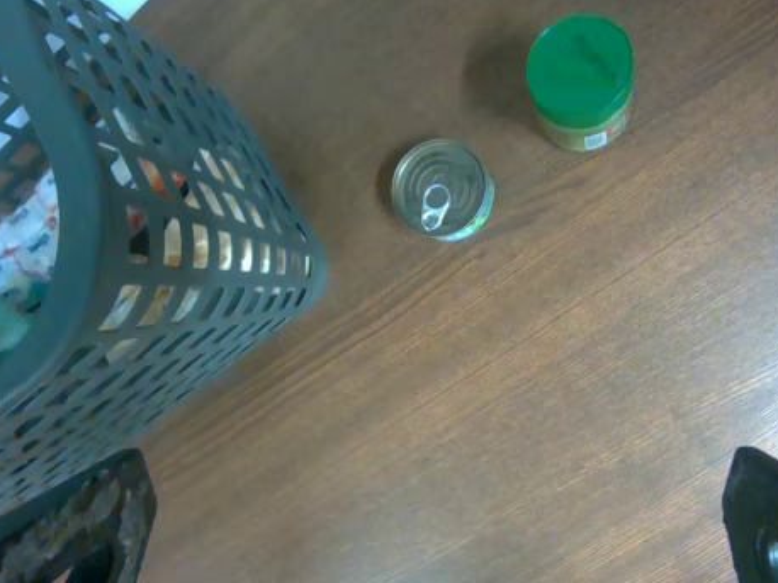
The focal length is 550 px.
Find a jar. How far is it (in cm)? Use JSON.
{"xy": [581, 79], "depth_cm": 34.2}
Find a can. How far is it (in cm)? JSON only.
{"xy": [442, 189], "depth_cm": 42.0}
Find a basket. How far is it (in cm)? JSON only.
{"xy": [160, 192], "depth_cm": 27.1}
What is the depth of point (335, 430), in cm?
47.0
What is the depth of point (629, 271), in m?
0.408
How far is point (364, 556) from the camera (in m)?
0.457
